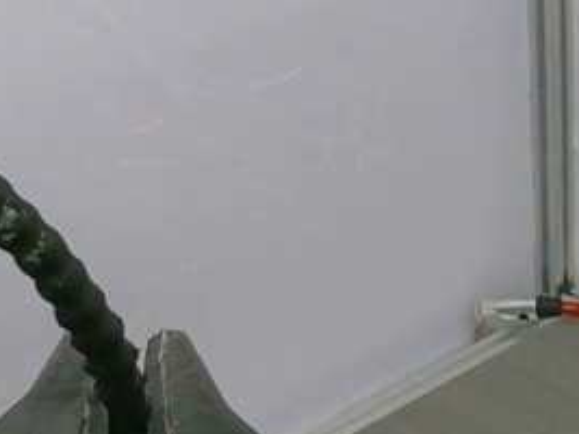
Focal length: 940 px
1. I want to know how far point (x=1, y=404) is from the camera.
0.698 meters
2. Guess how far point (x=146, y=274) is from the lens.
0.752 meters
3. Camera distance of point (x=254, y=363)?
0.845 meters
4. nearer the camera? point (x=135, y=226) or point (x=423, y=380)
point (x=135, y=226)
5. distance from camera to point (x=410, y=289)?
0.944 meters
6. Could you estimate how far point (x=252, y=328) is from the camera?
0.833 meters
